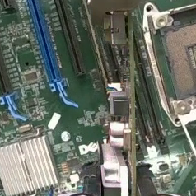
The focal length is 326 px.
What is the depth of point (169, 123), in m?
0.267
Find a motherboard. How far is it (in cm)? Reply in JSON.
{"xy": [32, 65], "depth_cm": 26.3}
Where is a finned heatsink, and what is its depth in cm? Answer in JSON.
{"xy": [25, 167], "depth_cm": 26.0}
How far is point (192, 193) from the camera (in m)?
0.272
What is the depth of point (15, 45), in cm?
26.1
